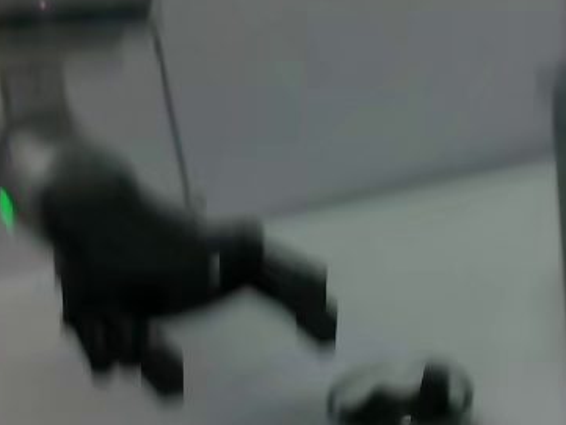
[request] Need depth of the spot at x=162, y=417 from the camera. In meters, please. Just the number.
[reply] 0.59
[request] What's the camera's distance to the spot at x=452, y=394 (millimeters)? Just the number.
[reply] 492
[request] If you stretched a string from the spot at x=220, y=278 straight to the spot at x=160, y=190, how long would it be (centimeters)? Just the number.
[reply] 42
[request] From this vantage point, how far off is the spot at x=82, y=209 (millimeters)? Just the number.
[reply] 454
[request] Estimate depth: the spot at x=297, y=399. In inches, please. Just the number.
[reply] 23
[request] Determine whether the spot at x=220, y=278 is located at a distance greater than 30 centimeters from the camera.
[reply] Yes.
